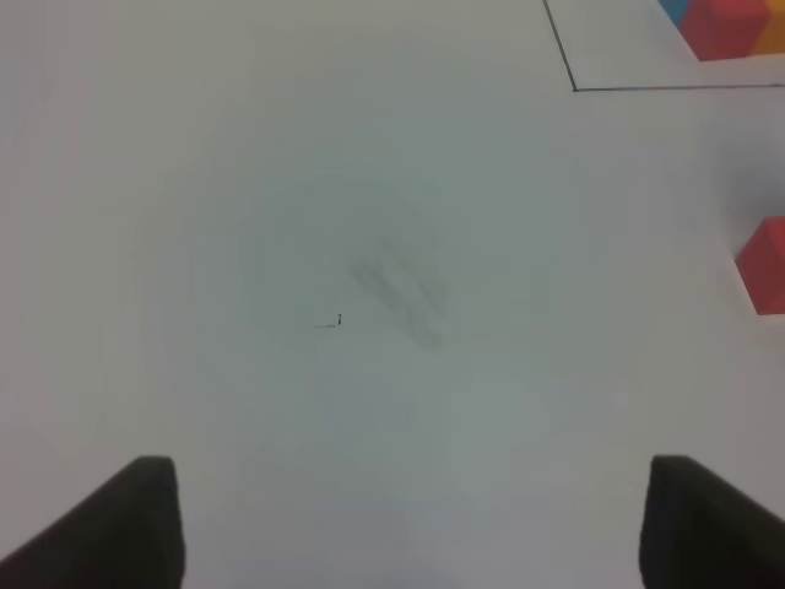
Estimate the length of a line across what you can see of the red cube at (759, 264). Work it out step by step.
Actual size ≈ 5.0 cm
Edges: (759, 225), (759, 314)
Apparent size = 314 - 225 = 89 px
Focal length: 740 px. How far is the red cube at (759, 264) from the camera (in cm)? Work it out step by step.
Depth = focal length · actual size / apparent size = 740 · 5.0 / 89 = 41.6 cm
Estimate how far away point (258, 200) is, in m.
0.445
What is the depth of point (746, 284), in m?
0.429
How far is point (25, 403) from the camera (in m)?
0.366
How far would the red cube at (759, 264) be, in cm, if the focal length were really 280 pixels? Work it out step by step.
Depth = focal length · actual size / apparent size = 280 · 5.0 / 89 = 15.7 cm
